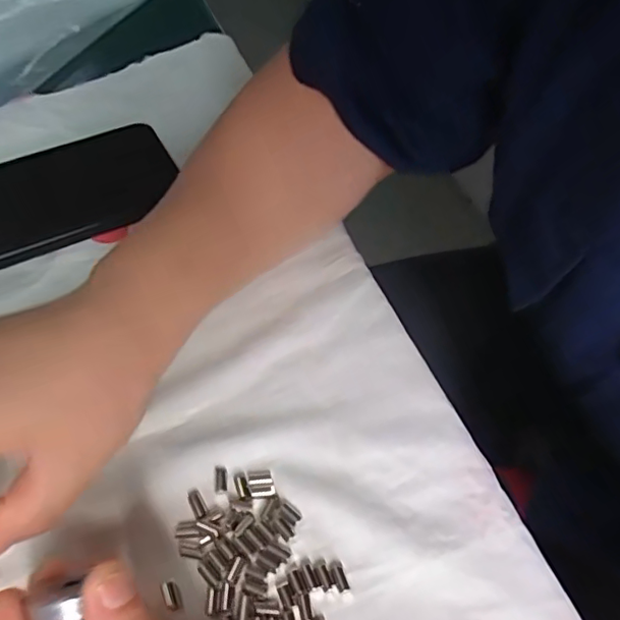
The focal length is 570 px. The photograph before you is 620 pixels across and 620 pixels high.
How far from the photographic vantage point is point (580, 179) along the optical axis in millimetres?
233

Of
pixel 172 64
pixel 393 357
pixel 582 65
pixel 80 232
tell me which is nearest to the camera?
pixel 582 65

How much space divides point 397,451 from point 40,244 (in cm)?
23.3

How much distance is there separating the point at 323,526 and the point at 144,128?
0.293 metres

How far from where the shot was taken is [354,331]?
30.9cm

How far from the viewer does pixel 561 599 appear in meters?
0.228

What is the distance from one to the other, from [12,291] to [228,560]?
0.663 feet

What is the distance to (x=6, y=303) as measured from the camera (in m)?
0.321

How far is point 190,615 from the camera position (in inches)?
8.68

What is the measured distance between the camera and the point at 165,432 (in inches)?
10.73

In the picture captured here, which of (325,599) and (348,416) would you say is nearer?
(325,599)

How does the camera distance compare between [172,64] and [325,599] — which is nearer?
[325,599]

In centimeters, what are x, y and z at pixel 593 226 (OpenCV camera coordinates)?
(11.1, -3.1, 23.1)

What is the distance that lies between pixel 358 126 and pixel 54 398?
19.7 cm

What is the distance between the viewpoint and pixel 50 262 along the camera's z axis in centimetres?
33.5

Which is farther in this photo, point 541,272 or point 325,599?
point 541,272

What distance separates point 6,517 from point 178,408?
100 mm

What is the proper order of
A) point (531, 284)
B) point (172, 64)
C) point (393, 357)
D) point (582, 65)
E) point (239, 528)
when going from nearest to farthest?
point (582, 65), point (239, 528), point (531, 284), point (393, 357), point (172, 64)

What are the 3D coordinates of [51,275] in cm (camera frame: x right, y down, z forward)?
(-15.2, -1.8, 33.1)

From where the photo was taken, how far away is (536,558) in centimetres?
23.6

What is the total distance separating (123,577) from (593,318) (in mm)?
211

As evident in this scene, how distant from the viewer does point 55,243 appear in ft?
1.094

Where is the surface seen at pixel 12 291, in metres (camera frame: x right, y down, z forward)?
(-0.172, -0.009, 0.324)
